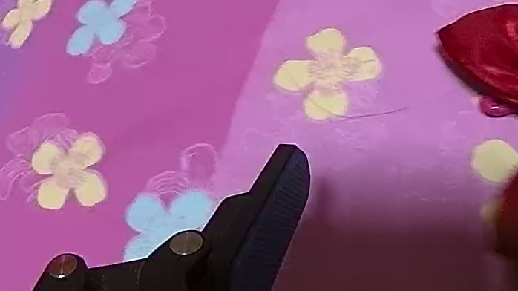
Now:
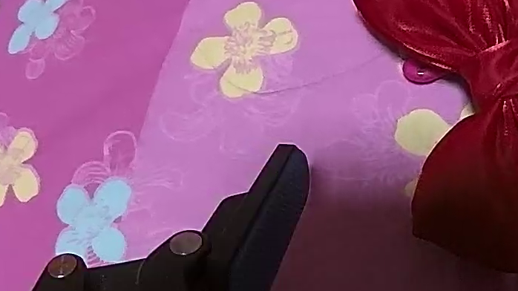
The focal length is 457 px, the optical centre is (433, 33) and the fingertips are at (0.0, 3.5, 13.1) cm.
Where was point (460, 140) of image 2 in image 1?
out of view
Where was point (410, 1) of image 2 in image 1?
[494, 42]
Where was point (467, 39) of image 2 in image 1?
out of view
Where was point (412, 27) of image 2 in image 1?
[495, 66]
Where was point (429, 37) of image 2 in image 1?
[509, 77]
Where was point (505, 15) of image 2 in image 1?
out of view
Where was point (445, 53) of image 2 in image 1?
out of view
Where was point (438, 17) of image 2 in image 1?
out of view
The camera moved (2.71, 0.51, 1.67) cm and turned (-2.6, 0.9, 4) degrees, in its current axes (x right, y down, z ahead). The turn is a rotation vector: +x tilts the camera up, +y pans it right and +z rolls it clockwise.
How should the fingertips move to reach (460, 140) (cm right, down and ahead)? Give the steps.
Same point in image 1: out of view, so can't triangulate
Depth by eye ≈ 12.6 cm
Right of the camera = (x − centre x) × depth / focal length = (460 − 433) × 12.6 / 457 = 0.7 cm
Down from the camera = (y − centre y) × depth / focal length = (140 − 33) × 12.6 / 457 = 3.0 cm
Offset = (right, down, depth) − fingertips = (0.7, 3.0, 12.6) − (0.0, 3.5, 13.1) = (0.7, -0.5, -0.5) cm
Would closing now pinch that exact spot? yes
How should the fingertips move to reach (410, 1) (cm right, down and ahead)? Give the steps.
Same point in image 1: (494, 42)
Lens distortion: small
Without the rotation = (494, 42) rotated by (2.6, -0.9, -4) degrees = (486, 17)
Parallax in x = 486 − 410 = 76 px
Pixels from centre = 486 − 433 = 53 px
Depth = (focal length × move right − pixels from centre × move ahead) / parallax = (457 × 2.71 − 53 × 1.67) / 76 = (1238.47 − 88.51) / 76 = 1149.96 / 76 = 15.1 cm
Right of the camera = (x − centre x) × depth / focal length = (410 − 433) × 15.1 / 457 = -0.8 cm
Down from the camera = (y − centre y) × depth / focal length = (1 − 33) × 15.1 / 457 = -1.1 cm
Offset = (right, down, depth) − fingertips = (-0.8, -1.1, 15.1) − (0.0, 3.5, 13.1) = (-0.8, -4.6, 2.0) cm
Would closing now pinch that exact spot? no
